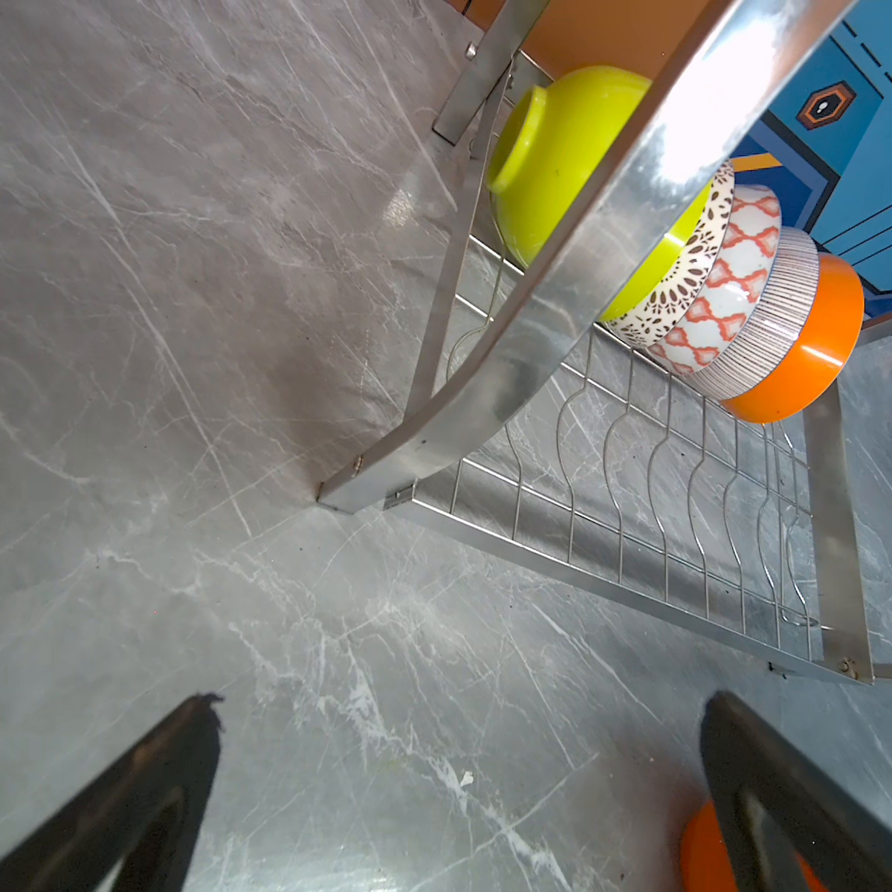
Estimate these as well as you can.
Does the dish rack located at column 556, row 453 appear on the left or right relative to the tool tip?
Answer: right
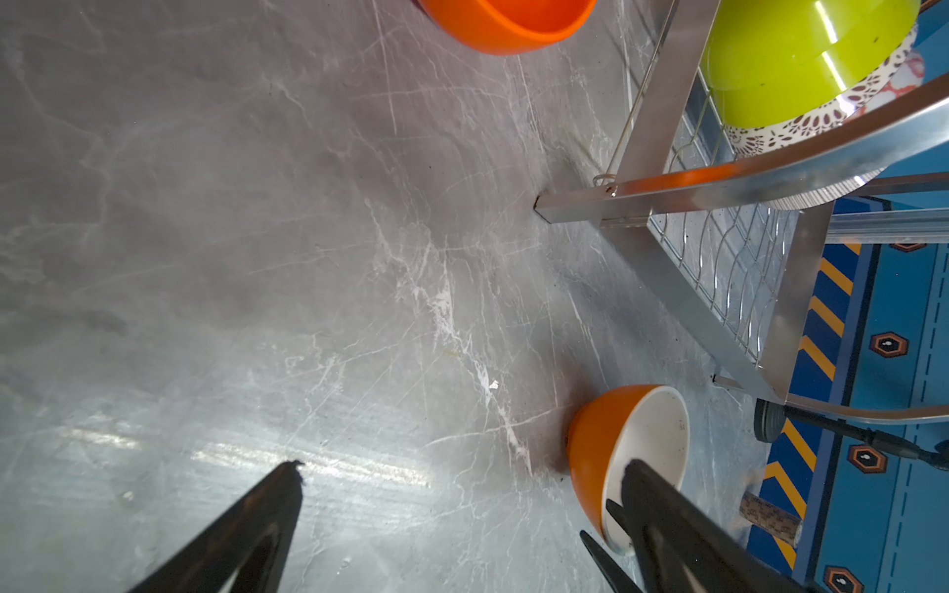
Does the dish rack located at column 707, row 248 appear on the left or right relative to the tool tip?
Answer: right
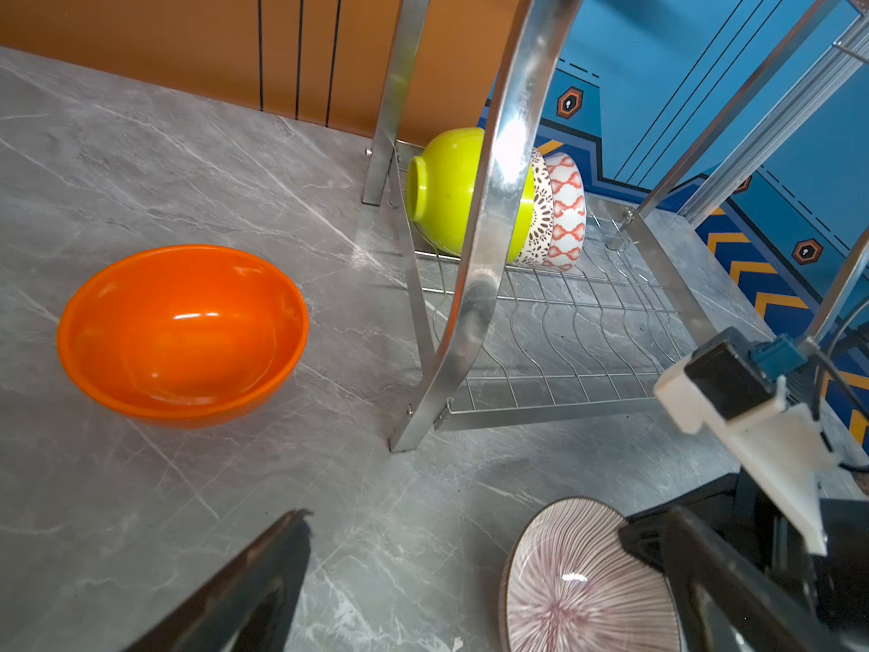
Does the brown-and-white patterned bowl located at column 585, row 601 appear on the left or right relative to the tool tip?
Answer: right
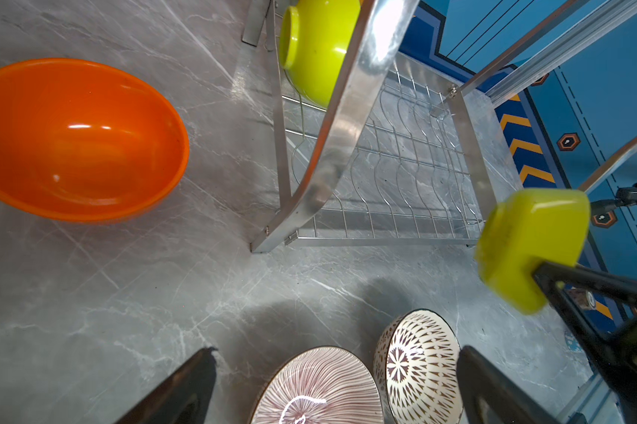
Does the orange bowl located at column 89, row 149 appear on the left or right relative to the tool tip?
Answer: left
